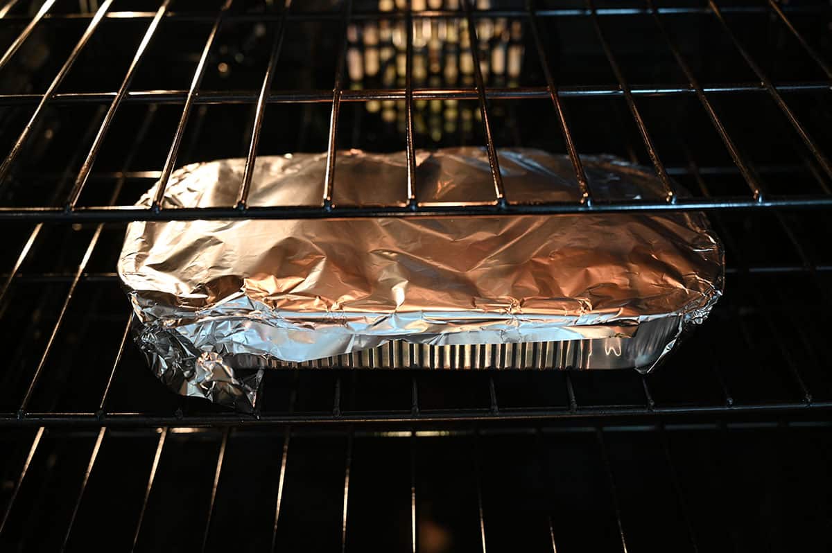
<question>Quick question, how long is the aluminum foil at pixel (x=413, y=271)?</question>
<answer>Tip to tip, the aluminum foil at pixel (x=413, y=271) measures about 34.0 centimetres.</answer>
